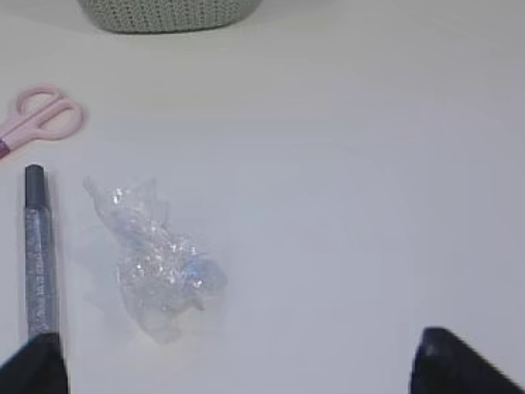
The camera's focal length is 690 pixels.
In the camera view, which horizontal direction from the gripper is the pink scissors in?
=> Left
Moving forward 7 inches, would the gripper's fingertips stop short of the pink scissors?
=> Yes
